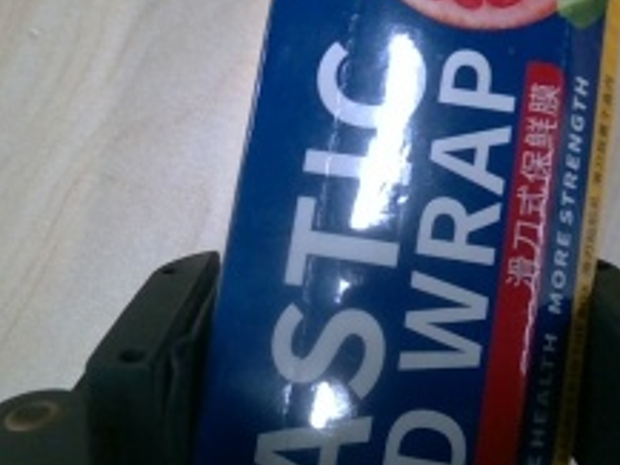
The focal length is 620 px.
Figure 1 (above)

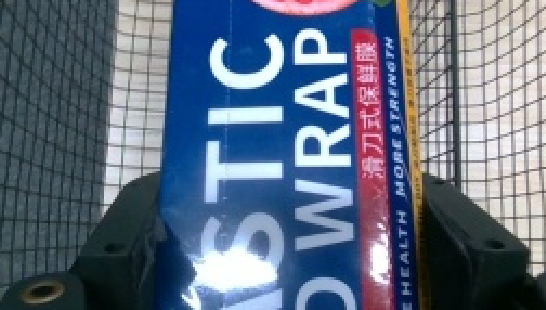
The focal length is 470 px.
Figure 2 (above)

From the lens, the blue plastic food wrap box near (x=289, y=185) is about 87 millimeters away.
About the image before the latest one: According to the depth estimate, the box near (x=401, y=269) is 79 millimeters from the camera.
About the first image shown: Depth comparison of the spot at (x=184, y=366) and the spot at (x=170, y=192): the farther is the spot at (x=170, y=192).
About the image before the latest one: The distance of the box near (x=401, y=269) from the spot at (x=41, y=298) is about 85 millimeters.
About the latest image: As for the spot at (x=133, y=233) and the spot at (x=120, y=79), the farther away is the spot at (x=120, y=79).
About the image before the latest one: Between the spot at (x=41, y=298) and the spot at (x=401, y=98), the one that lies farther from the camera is the spot at (x=41, y=298).
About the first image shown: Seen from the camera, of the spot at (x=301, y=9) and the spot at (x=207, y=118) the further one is the spot at (x=207, y=118).
